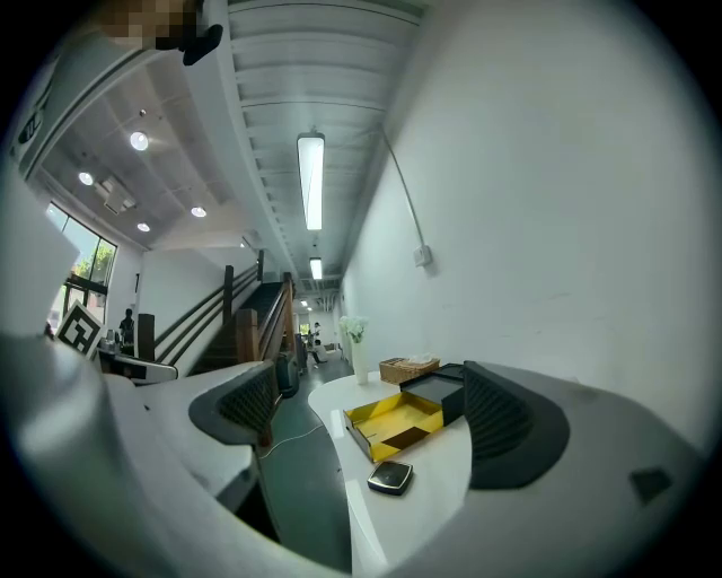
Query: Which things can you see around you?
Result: I can see a white table, an open box with a yellow inside, a small dark object with rounded corners, a woven basket, white flowers in a vase, a staircase and ceiling lights.
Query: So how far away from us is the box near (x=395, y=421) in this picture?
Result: Somewhere near 0.40 m.
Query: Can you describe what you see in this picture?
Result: A wide fisheye view shows an open gripper above a white table in a long indoor space, with a staircase on the left and a plain white wall on the right.
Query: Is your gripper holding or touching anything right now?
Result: No, the gripper is open and not holding anything.
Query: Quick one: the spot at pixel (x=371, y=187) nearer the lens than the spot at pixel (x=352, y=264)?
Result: Yes
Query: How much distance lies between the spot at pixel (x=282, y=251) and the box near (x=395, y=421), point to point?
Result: About 3.08 m.
